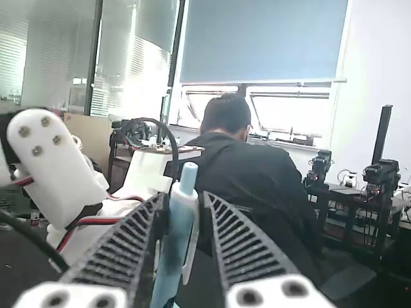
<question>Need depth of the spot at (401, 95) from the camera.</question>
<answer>1.6 meters.</answer>
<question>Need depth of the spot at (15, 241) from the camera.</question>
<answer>0.5 meters.</answer>
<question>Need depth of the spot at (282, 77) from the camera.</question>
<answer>2.2 meters.</answer>
